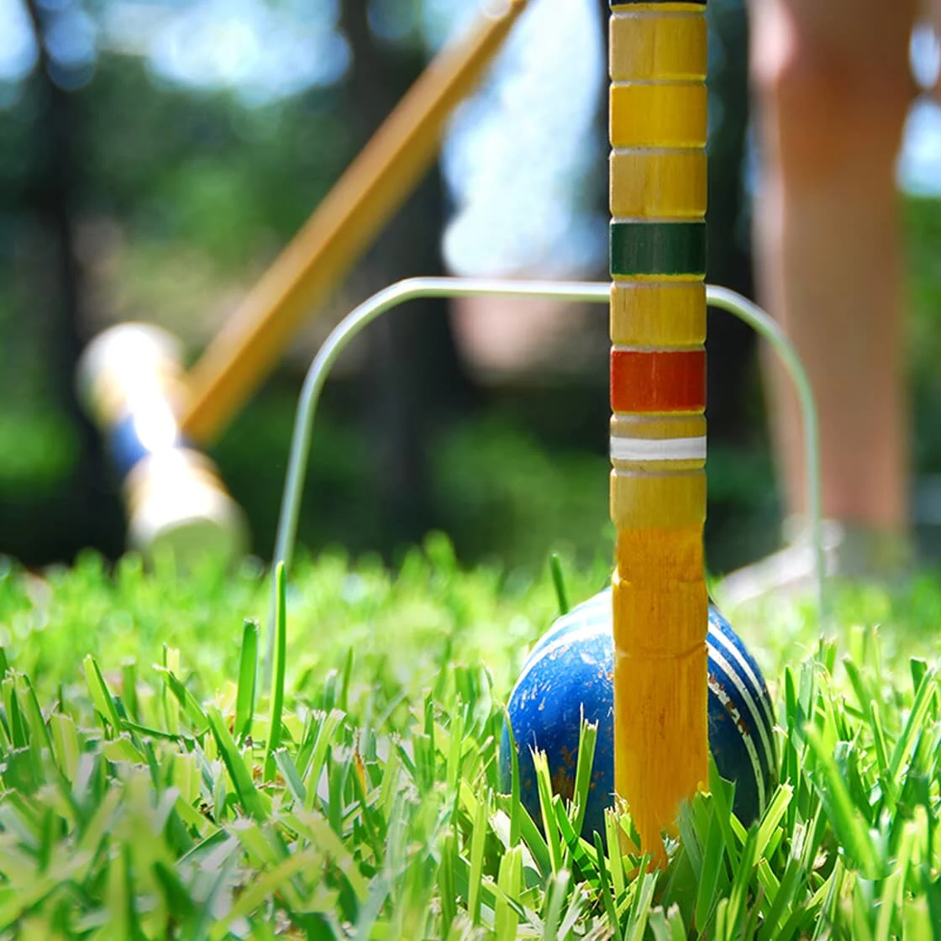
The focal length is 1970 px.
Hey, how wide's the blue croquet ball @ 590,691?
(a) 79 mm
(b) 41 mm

a

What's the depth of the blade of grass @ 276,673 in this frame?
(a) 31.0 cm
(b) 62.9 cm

b

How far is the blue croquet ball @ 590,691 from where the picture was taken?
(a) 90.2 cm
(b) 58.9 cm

b

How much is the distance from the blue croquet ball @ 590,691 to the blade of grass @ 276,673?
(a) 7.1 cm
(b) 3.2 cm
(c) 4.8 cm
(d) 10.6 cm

d

